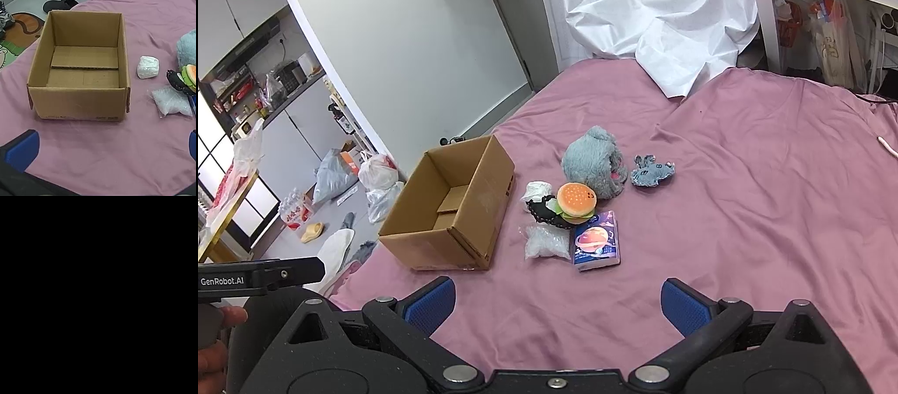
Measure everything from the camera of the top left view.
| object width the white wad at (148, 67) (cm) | 4.5 |
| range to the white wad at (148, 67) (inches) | 18.1 |
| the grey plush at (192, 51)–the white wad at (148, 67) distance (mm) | 94 |
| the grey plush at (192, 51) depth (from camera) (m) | 0.440 |
